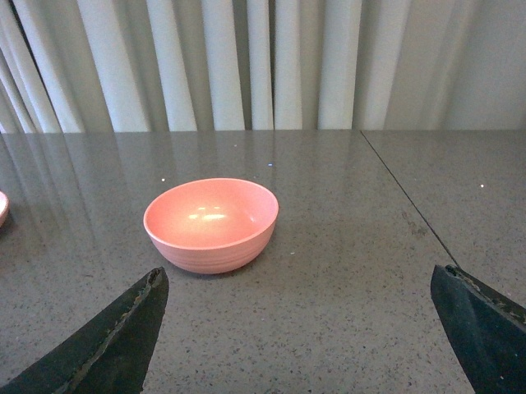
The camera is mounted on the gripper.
Measured across, the bowl @ (211,222) comes to 12.2 cm.
From where the picture was taken, the bowl @ (211,222) is about 39.0 cm away.
